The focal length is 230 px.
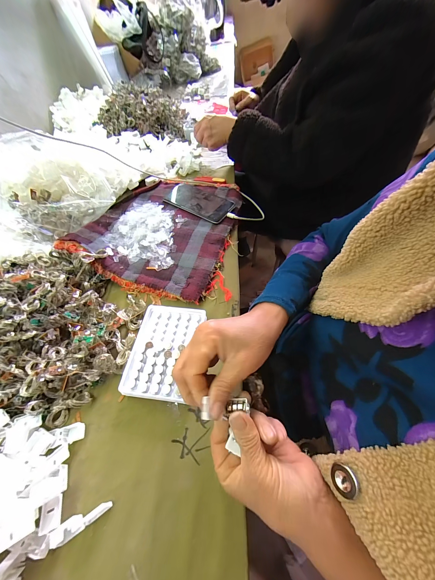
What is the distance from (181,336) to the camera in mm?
333

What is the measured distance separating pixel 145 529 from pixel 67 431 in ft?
0.46

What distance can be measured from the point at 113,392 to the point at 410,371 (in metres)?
0.34

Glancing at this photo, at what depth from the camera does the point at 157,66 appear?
1.13 meters

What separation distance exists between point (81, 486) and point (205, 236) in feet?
1.33

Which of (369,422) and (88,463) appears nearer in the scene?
(369,422)

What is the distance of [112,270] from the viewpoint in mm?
405

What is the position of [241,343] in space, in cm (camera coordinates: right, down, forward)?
(2.3, 5.2, 22.0)

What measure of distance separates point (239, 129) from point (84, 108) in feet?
2.32

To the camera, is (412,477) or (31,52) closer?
(412,477)

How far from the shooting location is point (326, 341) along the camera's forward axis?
0.898 feet

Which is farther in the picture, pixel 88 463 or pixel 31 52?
pixel 31 52

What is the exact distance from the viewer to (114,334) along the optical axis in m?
0.35

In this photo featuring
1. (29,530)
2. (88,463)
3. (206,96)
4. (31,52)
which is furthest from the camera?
(206,96)

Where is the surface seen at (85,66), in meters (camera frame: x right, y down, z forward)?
(-0.551, -0.933, 0.945)

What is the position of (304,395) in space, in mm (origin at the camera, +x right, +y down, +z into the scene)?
(135, 163, 351)

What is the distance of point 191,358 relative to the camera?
0.21 metres

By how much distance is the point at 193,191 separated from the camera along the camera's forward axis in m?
0.54

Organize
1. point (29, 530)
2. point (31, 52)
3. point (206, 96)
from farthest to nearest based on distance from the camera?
1. point (206, 96)
2. point (31, 52)
3. point (29, 530)

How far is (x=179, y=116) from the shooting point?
793 millimetres

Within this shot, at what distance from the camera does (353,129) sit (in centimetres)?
50.1

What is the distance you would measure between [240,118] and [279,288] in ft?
1.59

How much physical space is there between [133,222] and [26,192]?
0.822ft
